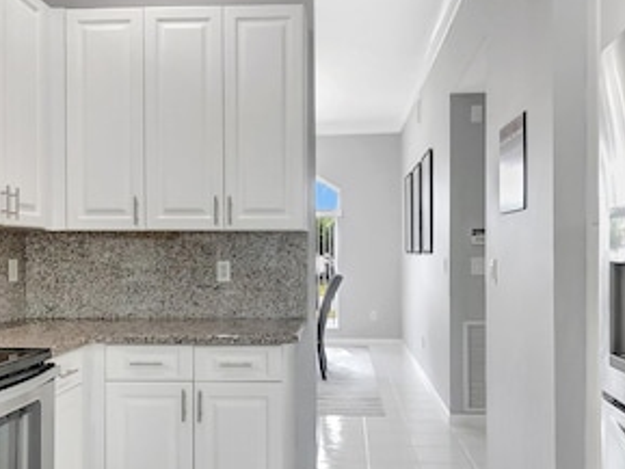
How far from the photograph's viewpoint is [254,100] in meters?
3.13

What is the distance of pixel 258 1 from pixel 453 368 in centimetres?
296

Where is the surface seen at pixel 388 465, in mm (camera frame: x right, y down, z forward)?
(449, 1368, 3907)

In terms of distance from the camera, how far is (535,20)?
2631 mm

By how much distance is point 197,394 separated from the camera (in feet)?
9.23

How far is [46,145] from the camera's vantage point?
3.11 metres

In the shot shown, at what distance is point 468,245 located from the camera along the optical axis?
4974 mm

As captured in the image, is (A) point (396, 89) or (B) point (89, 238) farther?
(A) point (396, 89)

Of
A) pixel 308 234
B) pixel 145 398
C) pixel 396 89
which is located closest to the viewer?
pixel 145 398

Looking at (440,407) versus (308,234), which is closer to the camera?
(308,234)

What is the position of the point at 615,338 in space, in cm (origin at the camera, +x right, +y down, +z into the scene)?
(74, 25, 162)

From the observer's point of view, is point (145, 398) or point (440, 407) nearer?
point (145, 398)

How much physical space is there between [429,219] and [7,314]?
147 inches

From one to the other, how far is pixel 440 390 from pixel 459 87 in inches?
95.6

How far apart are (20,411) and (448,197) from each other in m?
3.57

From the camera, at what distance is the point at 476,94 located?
16.0 ft

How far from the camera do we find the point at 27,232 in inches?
133

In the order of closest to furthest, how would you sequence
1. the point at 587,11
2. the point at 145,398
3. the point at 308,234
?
1. the point at 587,11
2. the point at 145,398
3. the point at 308,234

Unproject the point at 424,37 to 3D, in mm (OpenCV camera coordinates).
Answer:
(915, -1587, 5472)

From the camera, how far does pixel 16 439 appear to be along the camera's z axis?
2121 mm

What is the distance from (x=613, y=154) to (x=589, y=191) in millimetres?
814

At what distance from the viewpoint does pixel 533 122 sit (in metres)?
2.65

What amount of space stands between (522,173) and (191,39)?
1615mm
